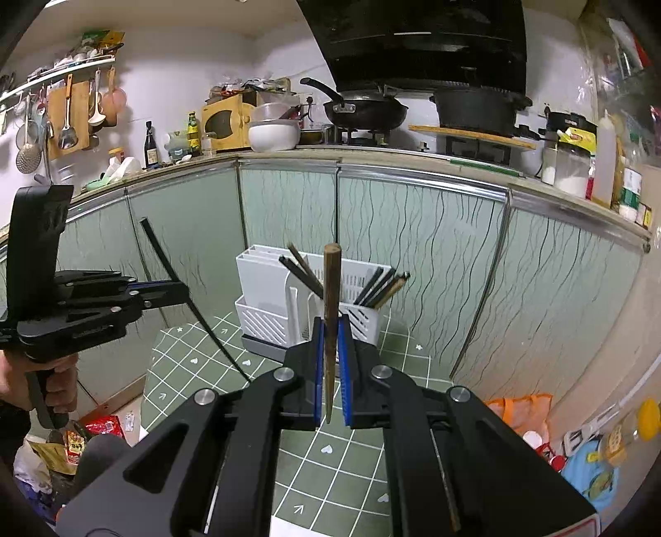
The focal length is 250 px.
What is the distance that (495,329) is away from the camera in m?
0.543

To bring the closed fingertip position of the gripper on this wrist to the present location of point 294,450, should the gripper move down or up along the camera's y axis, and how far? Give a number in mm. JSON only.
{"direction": "down", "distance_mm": 222}

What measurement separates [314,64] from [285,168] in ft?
2.909

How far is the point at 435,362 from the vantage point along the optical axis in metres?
0.420

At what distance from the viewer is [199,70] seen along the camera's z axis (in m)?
1.001

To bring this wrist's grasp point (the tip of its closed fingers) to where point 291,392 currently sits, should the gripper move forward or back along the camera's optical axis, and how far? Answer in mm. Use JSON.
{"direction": "back", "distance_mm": 54}

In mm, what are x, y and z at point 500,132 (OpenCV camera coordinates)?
(513, -390, 549)

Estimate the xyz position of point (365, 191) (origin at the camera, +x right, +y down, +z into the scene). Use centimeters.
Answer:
(10.0, -19.2, 64.2)

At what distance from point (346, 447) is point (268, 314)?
237 mm

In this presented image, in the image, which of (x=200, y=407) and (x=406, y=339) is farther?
(x=406, y=339)

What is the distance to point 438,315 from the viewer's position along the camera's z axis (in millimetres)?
651

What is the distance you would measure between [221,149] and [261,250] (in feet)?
3.242

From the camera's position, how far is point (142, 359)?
71.6 cm

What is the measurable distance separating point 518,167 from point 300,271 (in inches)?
39.73

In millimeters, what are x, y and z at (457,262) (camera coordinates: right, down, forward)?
(318, -4, 568)

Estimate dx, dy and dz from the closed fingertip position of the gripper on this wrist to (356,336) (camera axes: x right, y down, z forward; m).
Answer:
(0.040, 0.067, 0.223)

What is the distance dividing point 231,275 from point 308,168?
1.886 feet

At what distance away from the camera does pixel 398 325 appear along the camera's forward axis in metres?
0.519

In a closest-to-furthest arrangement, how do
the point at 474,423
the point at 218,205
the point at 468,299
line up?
the point at 474,423, the point at 468,299, the point at 218,205

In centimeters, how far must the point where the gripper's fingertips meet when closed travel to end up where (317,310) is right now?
23.0

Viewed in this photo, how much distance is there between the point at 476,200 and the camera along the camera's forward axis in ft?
1.588

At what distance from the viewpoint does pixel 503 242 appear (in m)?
0.466

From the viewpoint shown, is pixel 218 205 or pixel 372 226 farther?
pixel 218 205

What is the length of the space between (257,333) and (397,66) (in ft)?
3.711

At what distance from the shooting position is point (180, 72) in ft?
3.010

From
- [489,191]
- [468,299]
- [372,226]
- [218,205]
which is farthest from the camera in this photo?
[218,205]

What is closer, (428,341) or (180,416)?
(180,416)
